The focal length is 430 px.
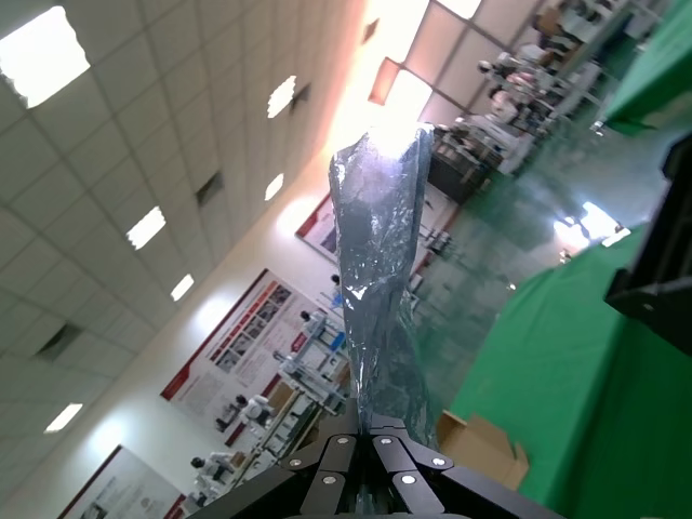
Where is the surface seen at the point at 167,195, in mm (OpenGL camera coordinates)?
(-1911, 679, -4587)

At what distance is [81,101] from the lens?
2.916 m

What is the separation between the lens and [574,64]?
13.776ft

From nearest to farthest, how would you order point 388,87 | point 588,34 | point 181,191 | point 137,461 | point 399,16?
1. point 588,34
2. point 181,191
3. point 137,461
4. point 399,16
5. point 388,87

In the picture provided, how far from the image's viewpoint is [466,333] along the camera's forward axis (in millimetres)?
4039

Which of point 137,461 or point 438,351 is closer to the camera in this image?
point 438,351

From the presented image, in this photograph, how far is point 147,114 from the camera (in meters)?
3.565

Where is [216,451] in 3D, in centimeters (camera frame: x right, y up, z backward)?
(-187.6, -287.5, -625.7)

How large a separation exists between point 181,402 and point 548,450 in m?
6.648

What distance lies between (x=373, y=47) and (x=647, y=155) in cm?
539.1

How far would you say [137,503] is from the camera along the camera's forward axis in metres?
5.878

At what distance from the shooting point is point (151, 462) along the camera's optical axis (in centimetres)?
611.5

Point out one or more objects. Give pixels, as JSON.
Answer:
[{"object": "crinkled translucent packaging", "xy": [378, 271]}]

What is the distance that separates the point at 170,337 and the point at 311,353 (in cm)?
231.7

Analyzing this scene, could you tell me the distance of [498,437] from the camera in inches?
34.79

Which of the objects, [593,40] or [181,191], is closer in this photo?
[593,40]

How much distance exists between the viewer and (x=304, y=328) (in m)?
6.943

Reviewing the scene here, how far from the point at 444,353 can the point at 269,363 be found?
11.401 feet
